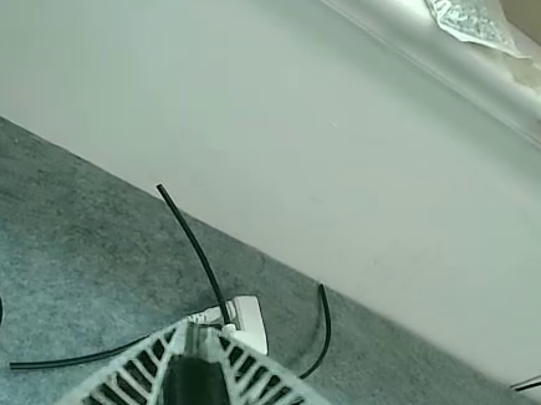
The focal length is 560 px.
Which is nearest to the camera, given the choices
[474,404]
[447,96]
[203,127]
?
[447,96]

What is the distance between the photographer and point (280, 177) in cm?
45.1

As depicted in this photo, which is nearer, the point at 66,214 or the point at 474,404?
the point at 66,214

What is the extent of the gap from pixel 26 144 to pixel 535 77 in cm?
37.6

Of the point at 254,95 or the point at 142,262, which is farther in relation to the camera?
the point at 142,262

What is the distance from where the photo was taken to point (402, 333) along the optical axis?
1.817 ft

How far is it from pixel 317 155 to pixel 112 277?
0.185 m

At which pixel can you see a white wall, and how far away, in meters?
(143, 92), 0.417 meters

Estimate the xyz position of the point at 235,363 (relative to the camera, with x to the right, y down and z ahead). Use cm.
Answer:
(-0.7, 3.3, 11.3)

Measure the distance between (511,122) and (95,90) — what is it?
0.291 meters

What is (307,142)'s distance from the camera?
1.380ft

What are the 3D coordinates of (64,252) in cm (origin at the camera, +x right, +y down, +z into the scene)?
(-15.8, 3.8, 42.1)

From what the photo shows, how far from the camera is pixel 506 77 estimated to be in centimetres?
32.7

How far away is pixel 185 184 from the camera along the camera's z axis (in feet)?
1.566

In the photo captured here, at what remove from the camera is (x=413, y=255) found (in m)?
0.488

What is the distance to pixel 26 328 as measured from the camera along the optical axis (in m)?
0.375

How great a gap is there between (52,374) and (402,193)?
286 mm

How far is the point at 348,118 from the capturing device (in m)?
0.399
